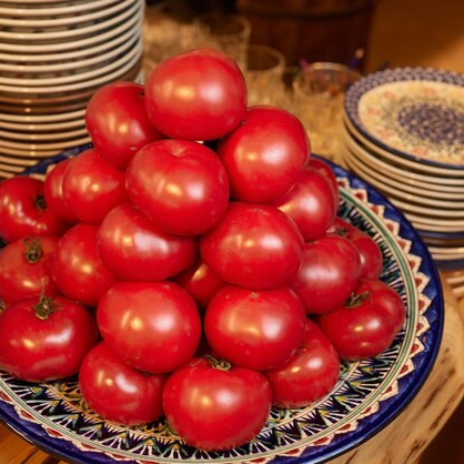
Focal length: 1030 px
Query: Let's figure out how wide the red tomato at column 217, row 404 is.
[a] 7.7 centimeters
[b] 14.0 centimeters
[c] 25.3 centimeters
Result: a
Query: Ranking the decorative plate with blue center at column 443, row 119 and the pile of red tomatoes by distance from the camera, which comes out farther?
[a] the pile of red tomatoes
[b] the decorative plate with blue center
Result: b
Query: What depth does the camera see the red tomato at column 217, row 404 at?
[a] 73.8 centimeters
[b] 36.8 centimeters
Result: a
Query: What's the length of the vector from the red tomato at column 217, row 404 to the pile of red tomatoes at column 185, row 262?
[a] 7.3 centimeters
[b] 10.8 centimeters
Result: b
